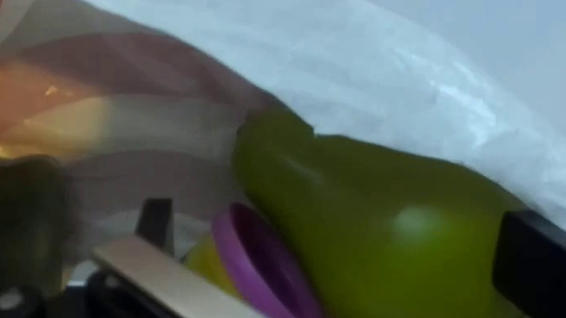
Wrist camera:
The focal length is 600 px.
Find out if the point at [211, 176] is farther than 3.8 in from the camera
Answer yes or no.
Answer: yes
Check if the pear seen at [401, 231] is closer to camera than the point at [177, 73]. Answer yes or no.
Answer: yes
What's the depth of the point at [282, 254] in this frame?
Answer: 0.185 m
